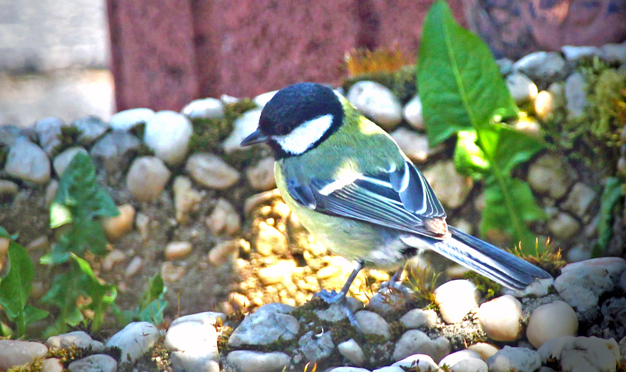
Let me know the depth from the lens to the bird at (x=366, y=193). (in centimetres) 31.9 centimetres from the camera.
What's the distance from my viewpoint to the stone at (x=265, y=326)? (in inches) Roughly 12.0 inches.
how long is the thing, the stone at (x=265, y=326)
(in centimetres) That's around 2.7 centimetres.
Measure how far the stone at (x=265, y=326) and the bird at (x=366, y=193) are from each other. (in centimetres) I get 6.7 centimetres.
